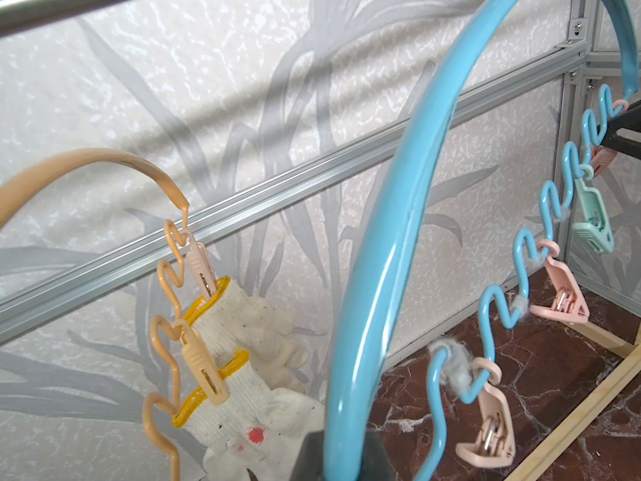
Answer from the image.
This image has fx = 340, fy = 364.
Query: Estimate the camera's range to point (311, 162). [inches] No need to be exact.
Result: 18 in.
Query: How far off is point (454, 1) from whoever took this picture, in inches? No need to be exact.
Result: 18 in.
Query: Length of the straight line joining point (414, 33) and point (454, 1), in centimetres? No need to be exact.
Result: 7 cm.
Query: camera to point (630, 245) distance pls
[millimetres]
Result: 596 mm.
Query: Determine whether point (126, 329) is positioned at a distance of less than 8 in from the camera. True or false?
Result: False.
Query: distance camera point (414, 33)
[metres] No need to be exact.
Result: 0.45 m.
